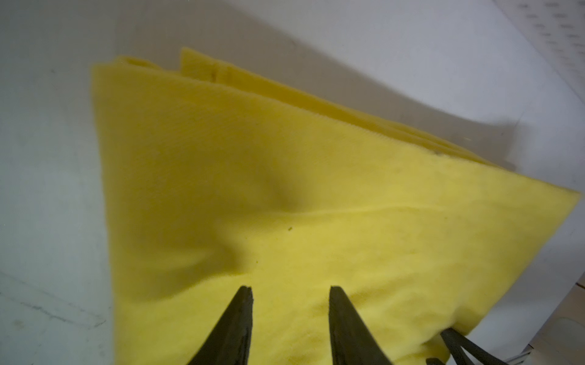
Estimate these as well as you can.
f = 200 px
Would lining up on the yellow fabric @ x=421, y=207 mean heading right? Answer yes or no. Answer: yes
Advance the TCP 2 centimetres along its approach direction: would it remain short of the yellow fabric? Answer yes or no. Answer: yes
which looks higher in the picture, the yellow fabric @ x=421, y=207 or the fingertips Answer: the yellow fabric @ x=421, y=207
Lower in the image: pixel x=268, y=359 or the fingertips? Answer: pixel x=268, y=359
